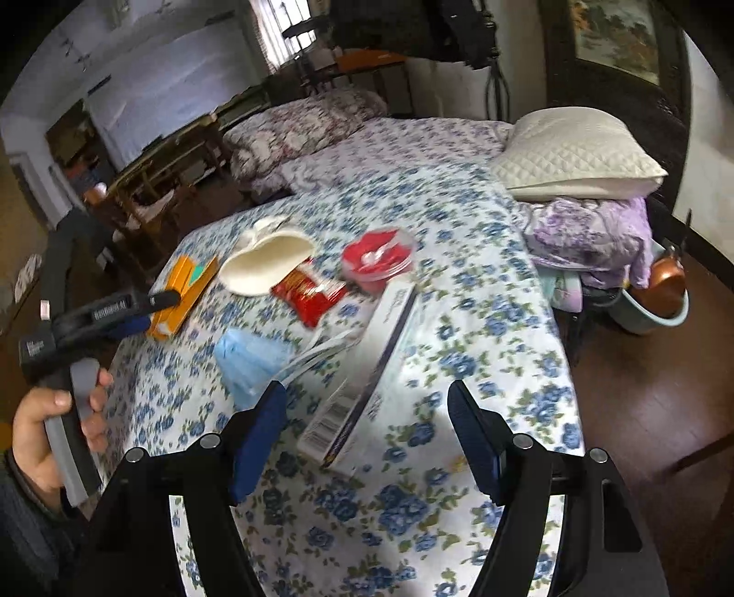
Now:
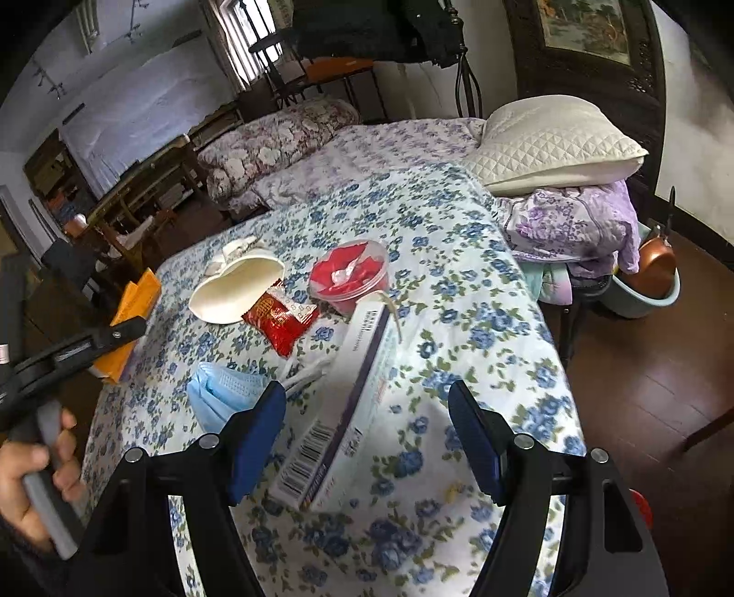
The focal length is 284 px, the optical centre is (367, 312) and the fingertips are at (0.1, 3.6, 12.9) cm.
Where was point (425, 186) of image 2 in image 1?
[452, 184]
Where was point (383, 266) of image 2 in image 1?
[411, 253]
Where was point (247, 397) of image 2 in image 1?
[273, 362]
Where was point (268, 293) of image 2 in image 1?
[298, 270]
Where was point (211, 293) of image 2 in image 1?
[240, 266]
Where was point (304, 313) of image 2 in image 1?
[331, 291]
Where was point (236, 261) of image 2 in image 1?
[266, 238]
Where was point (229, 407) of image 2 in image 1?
[256, 368]
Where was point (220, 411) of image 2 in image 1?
[245, 371]
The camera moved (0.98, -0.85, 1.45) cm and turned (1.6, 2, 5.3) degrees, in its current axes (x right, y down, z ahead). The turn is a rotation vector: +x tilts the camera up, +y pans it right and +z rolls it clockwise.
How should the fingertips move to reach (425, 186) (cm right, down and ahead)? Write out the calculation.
Match in image 1: (452, 184)
Lens distortion: too large to triangulate
Estimated depth ≈ 28.6 cm
Right of the camera ≈ 6.4 cm
Down from the camera ≈ -13.9 cm
From the fingertips = (right, down, depth) − fingertips = (6.4, -13.9, 28.6) − (0.1, 3.6, 12.9) = (6.3, -17.5, 15.7) cm
Is that point where the fingertips would close? no
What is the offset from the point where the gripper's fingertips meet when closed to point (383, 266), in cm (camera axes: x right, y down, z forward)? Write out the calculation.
Match in image 1: (411, 253)
Lens distortion: too large to triangulate
Estimated depth ≈ 17.9 cm
Right of the camera = (x − centre x) × depth / focal length = (383 − 367) × 17.9 / 284 = 1.0 cm
Down from the camera = (y − centre y) × depth / focal length = (266 − 312) × 17.9 / 284 = -2.9 cm
From the fingertips = (right, down, depth) − fingertips = (1.0, -2.9, 17.9) − (0.1, 3.6, 12.9) = (0.9, -6.5, 5.0) cm
Is that point where the fingertips would close? no
